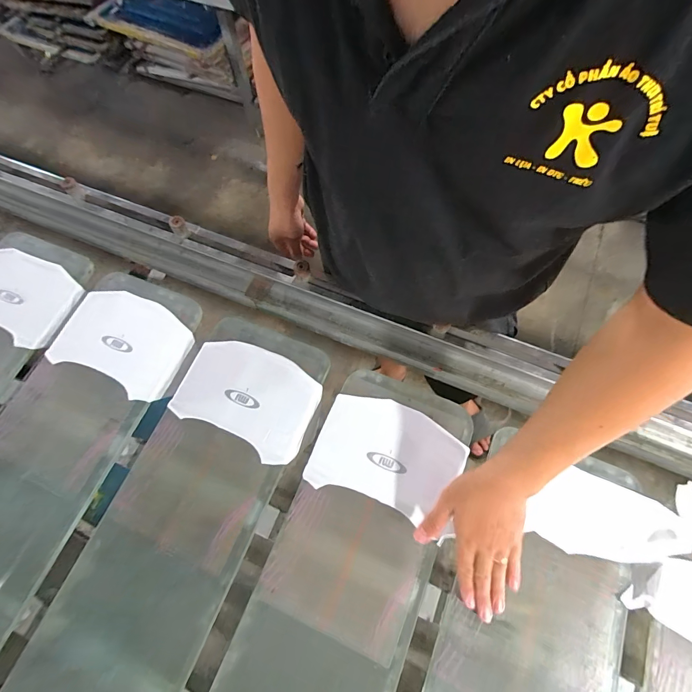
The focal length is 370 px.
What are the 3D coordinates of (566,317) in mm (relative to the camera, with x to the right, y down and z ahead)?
(855, -109, 1428)

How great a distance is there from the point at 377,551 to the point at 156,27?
7.247 feet

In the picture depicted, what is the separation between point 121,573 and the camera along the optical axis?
1.522ft

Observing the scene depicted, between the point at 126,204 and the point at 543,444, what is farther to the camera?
the point at 126,204

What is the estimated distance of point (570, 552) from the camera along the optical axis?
1.512ft

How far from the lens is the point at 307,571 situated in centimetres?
46.7

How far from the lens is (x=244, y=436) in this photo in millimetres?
536

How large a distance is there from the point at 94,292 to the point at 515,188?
68.5 centimetres

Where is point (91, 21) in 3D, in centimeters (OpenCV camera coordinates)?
(-112.7, -143.4, 163.0)

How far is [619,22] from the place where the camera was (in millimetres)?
148

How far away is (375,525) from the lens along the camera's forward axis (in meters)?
0.485

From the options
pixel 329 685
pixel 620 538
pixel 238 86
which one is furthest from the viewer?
pixel 238 86

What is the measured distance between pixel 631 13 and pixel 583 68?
22 millimetres

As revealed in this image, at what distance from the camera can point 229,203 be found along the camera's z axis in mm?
1743

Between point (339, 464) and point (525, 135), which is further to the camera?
point (339, 464)

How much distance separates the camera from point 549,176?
215 millimetres

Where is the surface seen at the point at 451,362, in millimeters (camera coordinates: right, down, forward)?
(161, 25, 562)

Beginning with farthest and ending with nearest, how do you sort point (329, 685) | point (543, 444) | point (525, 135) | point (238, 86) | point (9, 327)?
point (238, 86) → point (9, 327) → point (329, 685) → point (543, 444) → point (525, 135)

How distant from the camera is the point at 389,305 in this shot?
0.429 m

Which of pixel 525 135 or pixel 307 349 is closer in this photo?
pixel 525 135

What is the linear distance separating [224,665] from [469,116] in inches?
23.66

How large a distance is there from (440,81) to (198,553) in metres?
0.551

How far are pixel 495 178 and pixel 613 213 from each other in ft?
0.270
